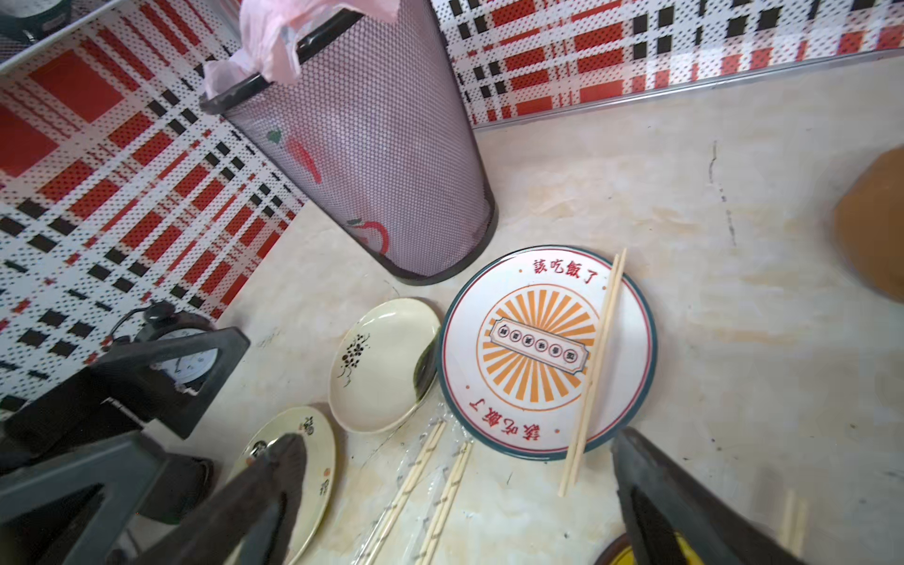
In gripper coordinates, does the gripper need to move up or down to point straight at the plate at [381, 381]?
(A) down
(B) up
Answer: (A) down
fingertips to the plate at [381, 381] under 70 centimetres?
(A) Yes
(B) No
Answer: (A) Yes
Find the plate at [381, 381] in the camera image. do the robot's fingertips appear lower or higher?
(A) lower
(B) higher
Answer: (A) lower
